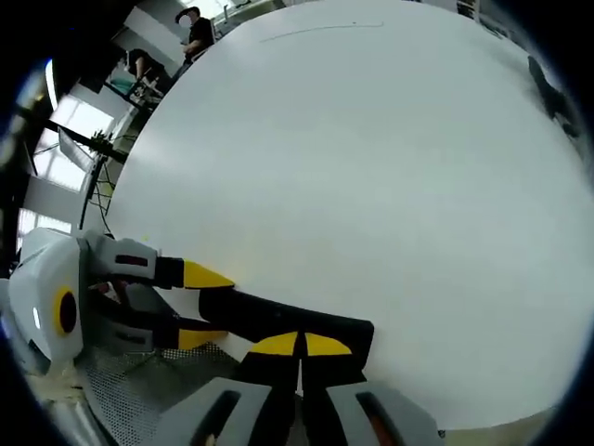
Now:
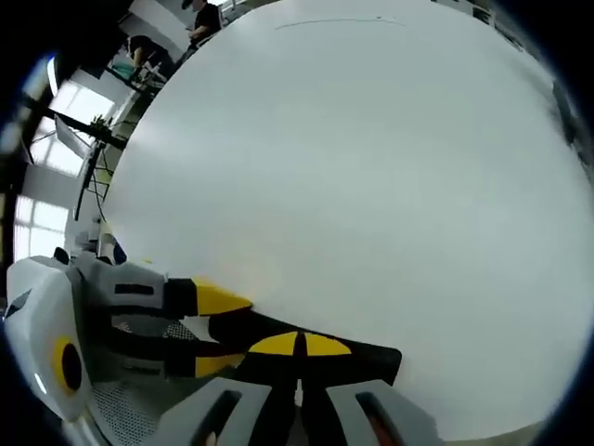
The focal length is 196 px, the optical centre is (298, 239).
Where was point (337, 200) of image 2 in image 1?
[305, 183]
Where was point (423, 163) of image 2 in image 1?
[383, 144]
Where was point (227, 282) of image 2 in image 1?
[215, 265]
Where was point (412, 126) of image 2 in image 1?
[373, 114]
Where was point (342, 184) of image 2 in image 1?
[309, 170]
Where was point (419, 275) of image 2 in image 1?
[386, 242]
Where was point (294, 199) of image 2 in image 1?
[270, 187]
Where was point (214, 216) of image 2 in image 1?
[205, 209]
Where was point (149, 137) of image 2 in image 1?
[149, 149]
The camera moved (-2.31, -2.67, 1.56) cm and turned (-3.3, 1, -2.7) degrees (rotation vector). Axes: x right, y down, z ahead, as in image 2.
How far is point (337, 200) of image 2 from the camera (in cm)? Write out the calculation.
Match in image 1: (305, 183)
Lens distortion: small
With the camera's turn undone = (305, 183) rotated by (3.3, -1, 2.7) degrees = (305, 171)
Parallax in x = 305 - 337 = -32 px
Pixels from centre = 305 - 298 = 7 px
Depth = (focal length · move right - pixels from centre · move ahead) / parallax = (196 · (-2.31) - 7 · 1.56) / (-32) = (-452.76 - 10.92) / (-32) = -463.68 / (-32) = 14.5 cm
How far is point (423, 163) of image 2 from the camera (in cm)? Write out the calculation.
Match in image 1: (383, 144)
Lens distortion: too large to triangulate
Estimated depth ≈ 12.1 cm
